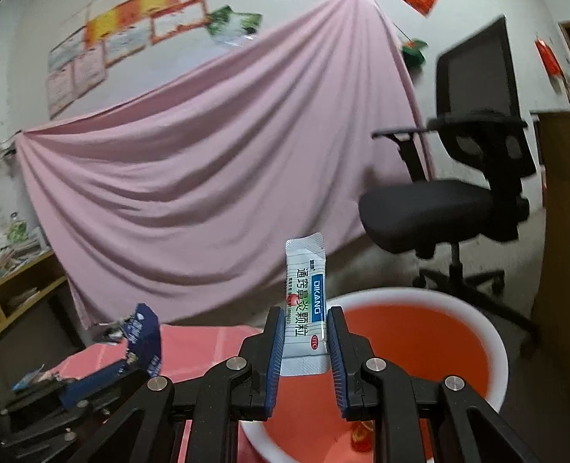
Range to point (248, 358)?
8.5 cm
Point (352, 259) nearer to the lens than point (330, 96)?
No
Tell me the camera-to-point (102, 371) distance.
11.0 cm
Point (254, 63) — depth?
90.9 cm
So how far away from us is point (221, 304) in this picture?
103.0 cm
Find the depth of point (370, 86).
94.4 cm
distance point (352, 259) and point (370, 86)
79.1 cm
